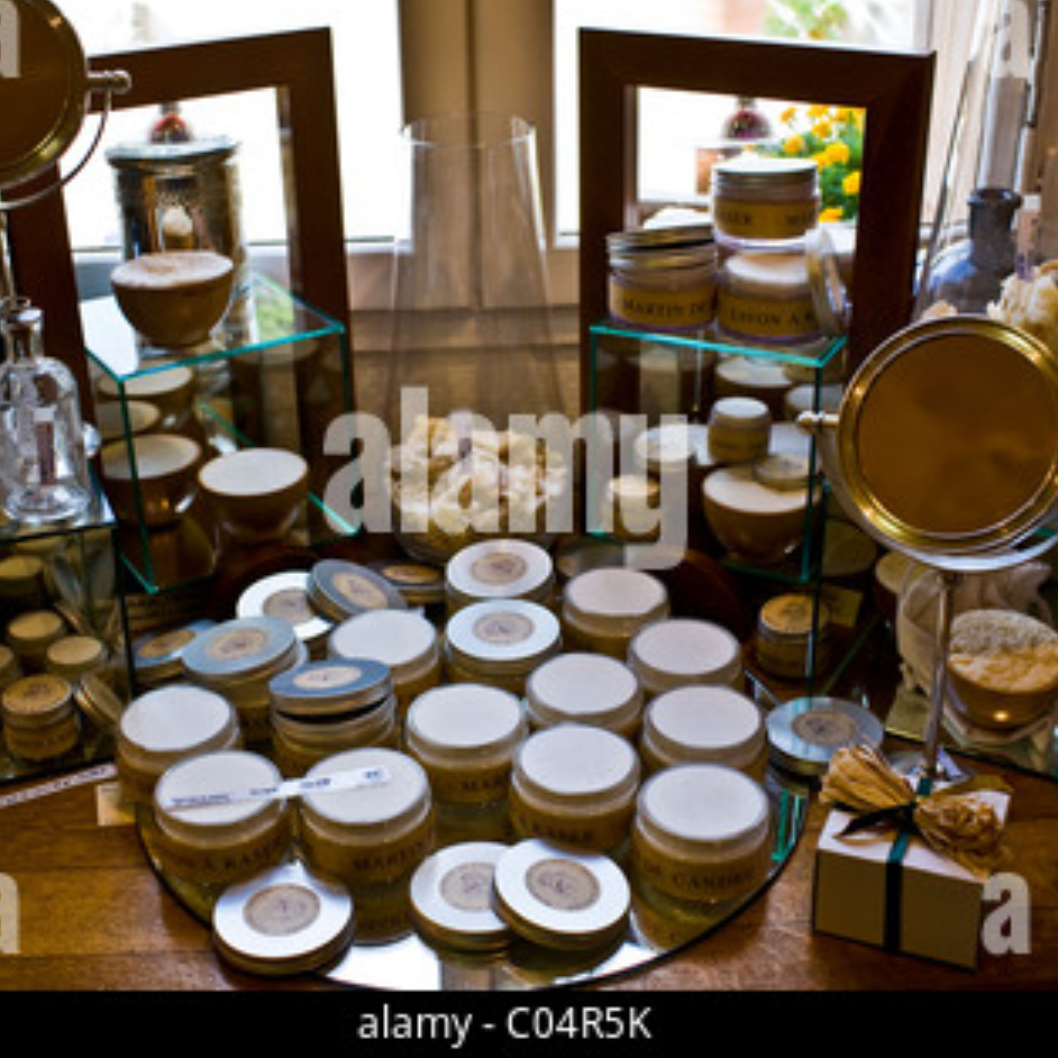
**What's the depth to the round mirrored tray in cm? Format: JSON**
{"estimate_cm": 131}

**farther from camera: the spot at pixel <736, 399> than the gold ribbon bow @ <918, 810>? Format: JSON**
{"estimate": true}

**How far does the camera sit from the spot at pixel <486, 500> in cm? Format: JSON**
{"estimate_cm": 162}

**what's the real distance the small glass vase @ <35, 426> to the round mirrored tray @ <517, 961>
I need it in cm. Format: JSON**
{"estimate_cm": 47}

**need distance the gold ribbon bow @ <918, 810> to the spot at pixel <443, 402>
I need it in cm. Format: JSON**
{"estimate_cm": 50}

